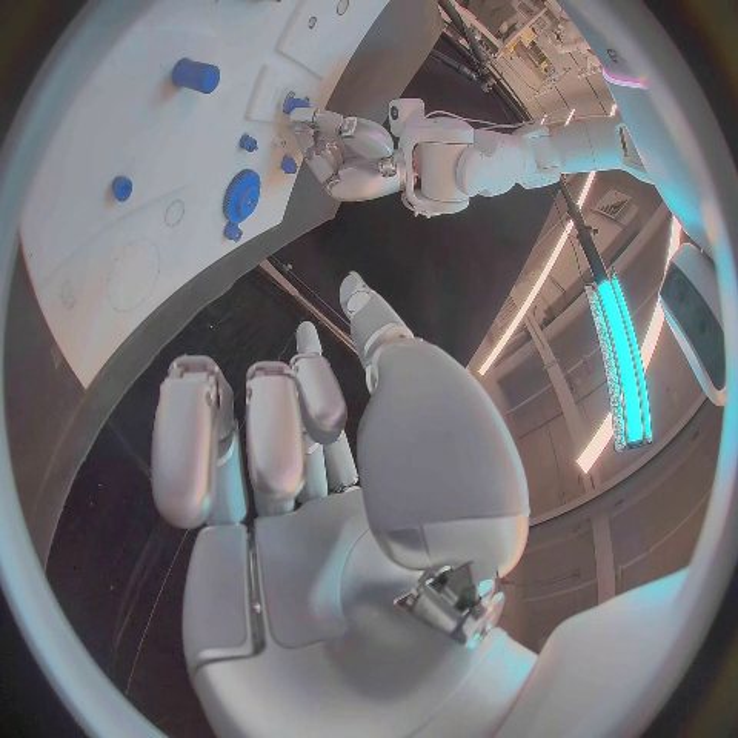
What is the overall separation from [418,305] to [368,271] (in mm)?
334

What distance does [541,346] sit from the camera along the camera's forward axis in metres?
1.871

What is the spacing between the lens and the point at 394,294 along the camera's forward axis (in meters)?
1.151

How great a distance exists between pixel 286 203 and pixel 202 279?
0.683ft

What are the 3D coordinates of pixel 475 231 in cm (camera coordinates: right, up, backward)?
(66.6, 64.1, -100.3)

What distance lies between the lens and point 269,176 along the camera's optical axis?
0.239m

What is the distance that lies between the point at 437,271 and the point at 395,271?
24.2cm

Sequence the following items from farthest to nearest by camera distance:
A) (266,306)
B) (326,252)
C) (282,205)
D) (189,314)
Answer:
(326,252) > (266,306) > (282,205) > (189,314)

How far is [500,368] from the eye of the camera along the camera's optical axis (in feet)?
9.035

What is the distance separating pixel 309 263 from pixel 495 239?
3.652ft

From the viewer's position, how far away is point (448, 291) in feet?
3.701

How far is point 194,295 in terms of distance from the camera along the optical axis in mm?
233

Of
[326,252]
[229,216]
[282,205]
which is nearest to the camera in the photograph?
[229,216]

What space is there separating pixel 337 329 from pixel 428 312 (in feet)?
1.797

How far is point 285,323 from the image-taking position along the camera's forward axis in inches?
35.95

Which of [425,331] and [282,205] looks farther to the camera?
[425,331]

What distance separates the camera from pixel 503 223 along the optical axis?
97.7 cm

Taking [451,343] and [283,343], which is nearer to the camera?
[283,343]

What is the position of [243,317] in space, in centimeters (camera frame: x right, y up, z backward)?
(-51.6, 18.0, -81.3)

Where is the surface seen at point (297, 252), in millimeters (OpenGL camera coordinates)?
(-352, 510, -1043)

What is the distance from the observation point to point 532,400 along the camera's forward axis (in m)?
2.068

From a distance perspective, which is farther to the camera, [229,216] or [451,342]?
[451,342]

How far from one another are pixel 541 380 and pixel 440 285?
2087 mm
